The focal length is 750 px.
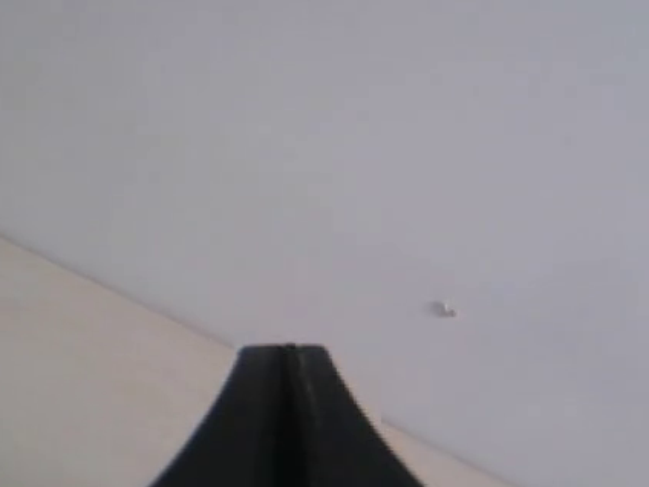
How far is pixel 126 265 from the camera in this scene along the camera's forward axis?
0.707m

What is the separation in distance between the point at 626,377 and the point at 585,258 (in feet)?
0.416

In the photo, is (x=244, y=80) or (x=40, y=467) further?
(x=244, y=80)

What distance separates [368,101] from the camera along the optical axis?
650 millimetres

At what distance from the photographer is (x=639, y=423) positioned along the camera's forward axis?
0.748 meters

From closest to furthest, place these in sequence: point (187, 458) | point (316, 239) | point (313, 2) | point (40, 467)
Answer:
1. point (187, 458)
2. point (40, 467)
3. point (313, 2)
4. point (316, 239)

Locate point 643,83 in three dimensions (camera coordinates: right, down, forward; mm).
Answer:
(264, -133, 640)

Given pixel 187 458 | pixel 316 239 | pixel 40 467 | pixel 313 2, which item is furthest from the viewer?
pixel 316 239

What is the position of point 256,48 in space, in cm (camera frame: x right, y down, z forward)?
(-5.8, -16.8, 63.6)

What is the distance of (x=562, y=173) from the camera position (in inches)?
26.30

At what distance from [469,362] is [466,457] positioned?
0.102 metres

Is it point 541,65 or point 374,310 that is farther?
point 374,310

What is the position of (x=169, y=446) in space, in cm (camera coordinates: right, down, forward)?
(-11.1, 14.4, 54.4)

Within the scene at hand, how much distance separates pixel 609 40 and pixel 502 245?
0.638 feet

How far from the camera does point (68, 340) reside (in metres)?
0.602

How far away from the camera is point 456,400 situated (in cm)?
74.6

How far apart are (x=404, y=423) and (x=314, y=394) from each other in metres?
0.680

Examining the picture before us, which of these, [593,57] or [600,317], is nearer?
[593,57]

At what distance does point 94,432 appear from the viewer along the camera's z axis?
51.6 centimetres

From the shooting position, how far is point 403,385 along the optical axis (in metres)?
0.742

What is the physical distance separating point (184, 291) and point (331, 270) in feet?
0.465

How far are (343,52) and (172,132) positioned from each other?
16.7cm

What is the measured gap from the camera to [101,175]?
67.8cm
